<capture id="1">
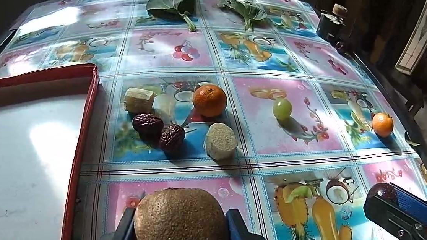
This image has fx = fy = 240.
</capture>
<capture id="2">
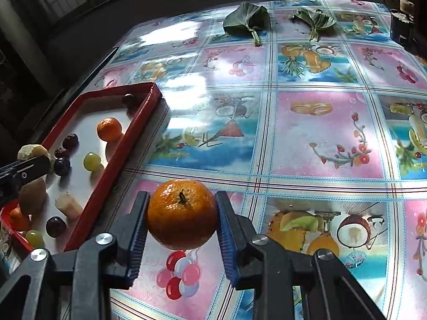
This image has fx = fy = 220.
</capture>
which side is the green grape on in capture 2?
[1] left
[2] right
1
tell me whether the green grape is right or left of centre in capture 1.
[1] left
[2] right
2
